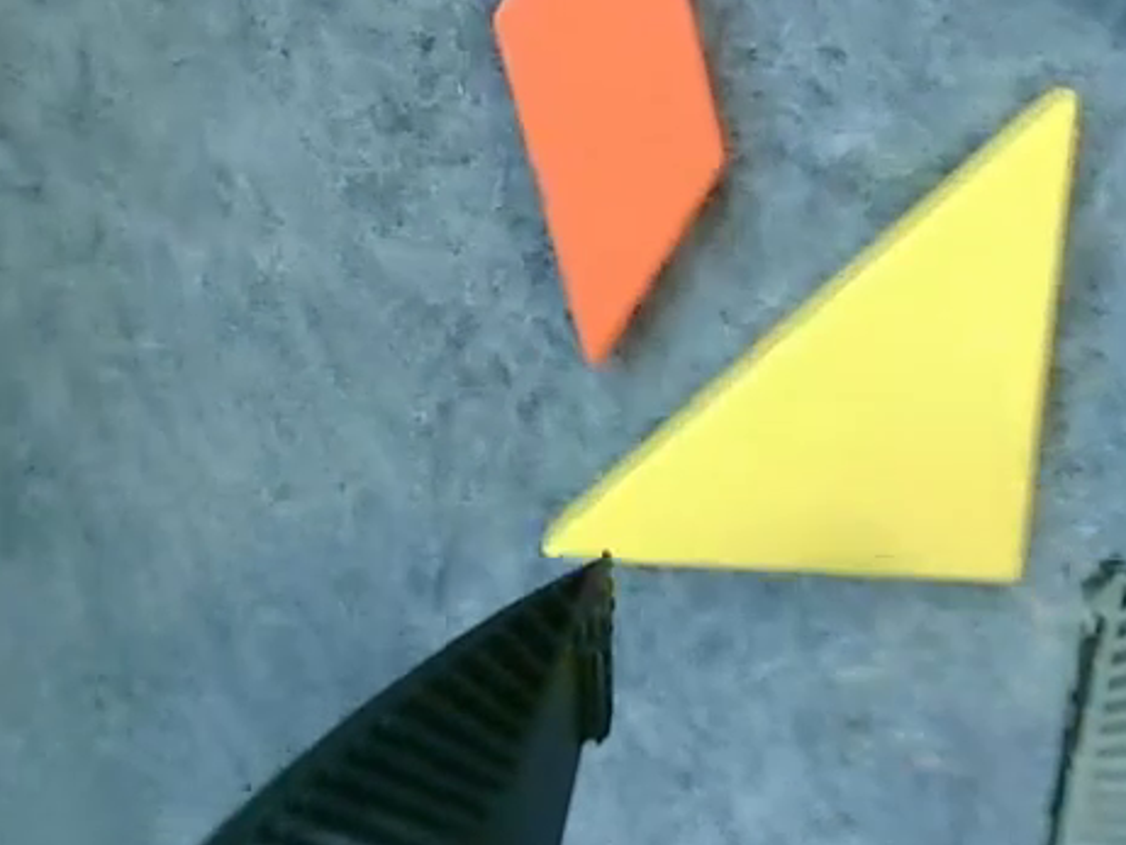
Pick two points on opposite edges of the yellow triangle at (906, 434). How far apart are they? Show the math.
Actual span: about 5.3 cm
Edges: (798, 310), (1021, 566)
Apparent span = sqrt((1021 - 798)^2 + (566 - 310)^2) = 340 px
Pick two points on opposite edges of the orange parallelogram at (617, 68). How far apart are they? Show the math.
Actual span: about 2.6 cm
Edges: (512, 93), (700, 50)
Apparent span = sqrt((700 - 512)^2 + (93 - 50)^2) = 193 px
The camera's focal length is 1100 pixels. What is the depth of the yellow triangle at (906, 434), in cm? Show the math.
Depth = focal length * actual span / apparent span = 1100 * 5.3 / 340 = 17.1 cm
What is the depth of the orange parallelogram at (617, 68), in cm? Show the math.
Depth = focal length * actual span / apparent span = 1100 * 2.6 / 193 = 14.8 cm
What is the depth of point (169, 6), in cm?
15.5
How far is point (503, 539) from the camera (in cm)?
18.3
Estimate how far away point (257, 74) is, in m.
0.158
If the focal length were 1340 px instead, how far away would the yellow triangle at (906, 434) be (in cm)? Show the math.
Depth = focal length * actual span / apparent span = 1340 * 5.3 / 340 = 20.9 cm
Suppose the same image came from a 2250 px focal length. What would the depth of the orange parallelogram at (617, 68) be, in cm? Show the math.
Depth = focal length * actual span / apparent span = 2250 * 2.6 / 193 = 30.3 cm
